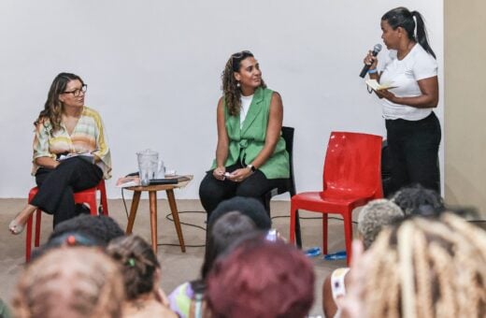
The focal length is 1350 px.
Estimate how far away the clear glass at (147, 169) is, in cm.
814.6
